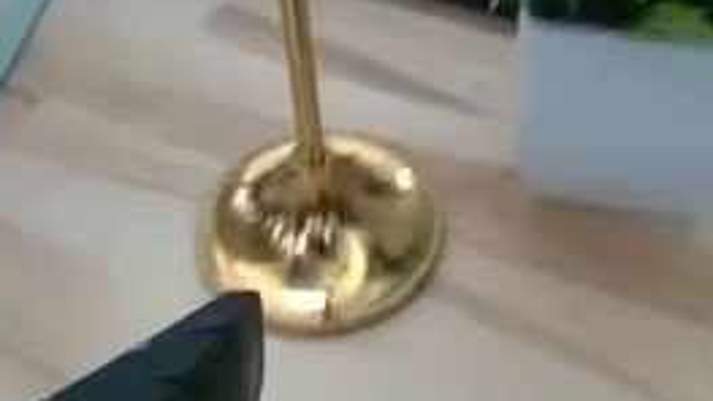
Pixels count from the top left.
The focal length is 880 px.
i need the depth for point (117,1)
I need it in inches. approximately 12.5 inches
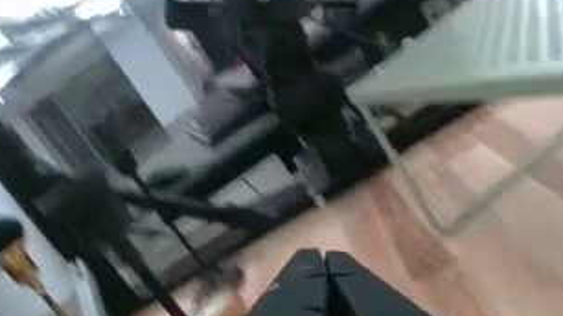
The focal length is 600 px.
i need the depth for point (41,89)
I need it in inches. approximately 154.8 inches
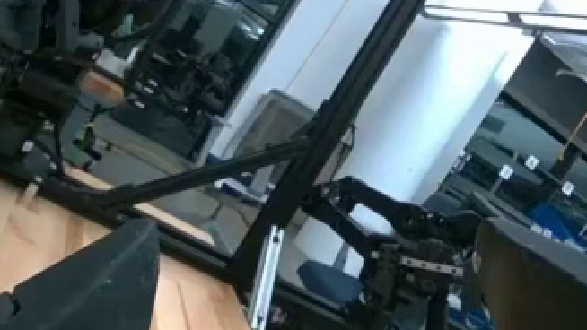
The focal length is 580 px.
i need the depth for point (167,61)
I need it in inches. approximately 107.1 inches
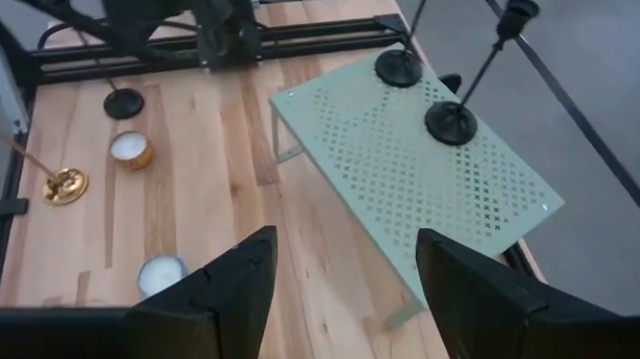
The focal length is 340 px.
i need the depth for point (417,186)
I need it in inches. approximately 16.1 inches
